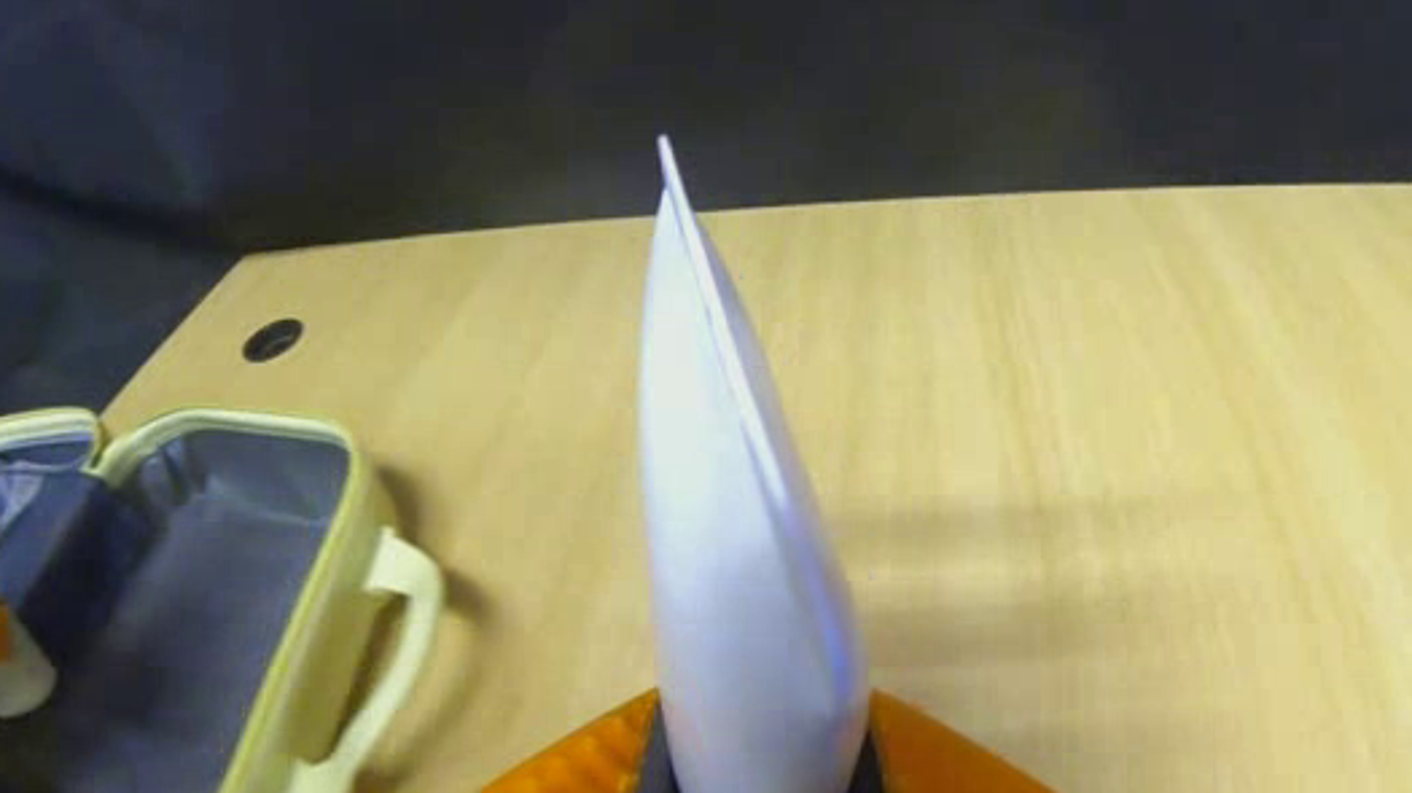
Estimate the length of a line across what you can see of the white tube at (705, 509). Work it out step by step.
Physical size ≈ 2.2 cm
Endpoints: (643, 517), (814, 497)
Size in the image = √((814 − 643)² + (517 − 497)²) = 172 px
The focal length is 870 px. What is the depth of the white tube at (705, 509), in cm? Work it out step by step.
Distance from the camera = focal length × physical size ÷ size in the image = 870 × 2.2 ÷ 172 = 11.1 cm
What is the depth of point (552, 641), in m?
0.362
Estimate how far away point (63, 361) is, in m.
0.671
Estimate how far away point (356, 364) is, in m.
0.555
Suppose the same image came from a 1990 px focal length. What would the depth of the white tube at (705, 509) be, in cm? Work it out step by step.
Distance from the camera = focal length × physical size ÷ size in the image = 1990 × 2.2 ÷ 172 = 25.5 cm
